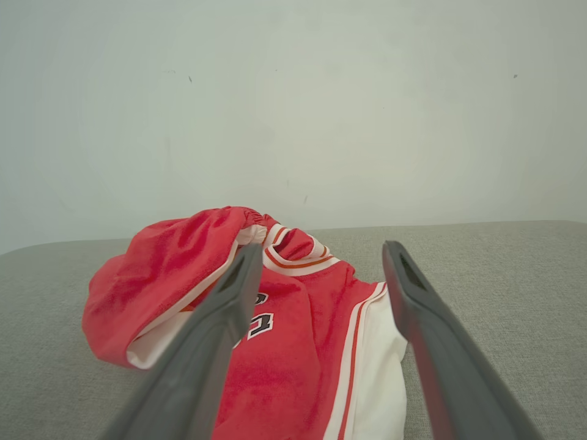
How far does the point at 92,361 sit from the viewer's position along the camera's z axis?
10.55 inches

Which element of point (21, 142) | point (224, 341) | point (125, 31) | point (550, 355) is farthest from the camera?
point (21, 142)

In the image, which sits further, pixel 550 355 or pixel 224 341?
pixel 550 355

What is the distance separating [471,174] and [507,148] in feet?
0.24

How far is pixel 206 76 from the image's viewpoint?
580mm

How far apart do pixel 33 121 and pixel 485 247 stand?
89.6cm

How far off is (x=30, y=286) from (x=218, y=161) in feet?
1.17

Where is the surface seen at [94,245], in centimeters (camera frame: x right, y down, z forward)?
(-33.5, 4.4, 54.4)

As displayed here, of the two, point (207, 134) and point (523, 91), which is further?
point (207, 134)

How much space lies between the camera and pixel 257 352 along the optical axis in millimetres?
199

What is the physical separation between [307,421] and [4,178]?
94.1 centimetres

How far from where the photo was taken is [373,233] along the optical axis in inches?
16.44

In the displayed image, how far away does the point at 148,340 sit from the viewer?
0.18 meters

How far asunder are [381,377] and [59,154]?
2.666ft

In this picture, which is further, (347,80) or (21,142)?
(21,142)

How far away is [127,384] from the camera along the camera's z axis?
0.24 m

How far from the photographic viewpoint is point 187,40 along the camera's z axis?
1.859 feet

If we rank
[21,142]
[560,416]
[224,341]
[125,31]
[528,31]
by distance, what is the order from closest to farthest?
[224,341]
[560,416]
[528,31]
[125,31]
[21,142]

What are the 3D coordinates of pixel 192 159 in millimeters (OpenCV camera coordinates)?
(-199, -122, 642)

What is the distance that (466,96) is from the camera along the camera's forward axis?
483mm

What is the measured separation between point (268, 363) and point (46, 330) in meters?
0.27

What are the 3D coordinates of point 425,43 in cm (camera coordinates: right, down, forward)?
(21.4, -28.8, 47.5)

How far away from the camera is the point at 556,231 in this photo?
355 millimetres
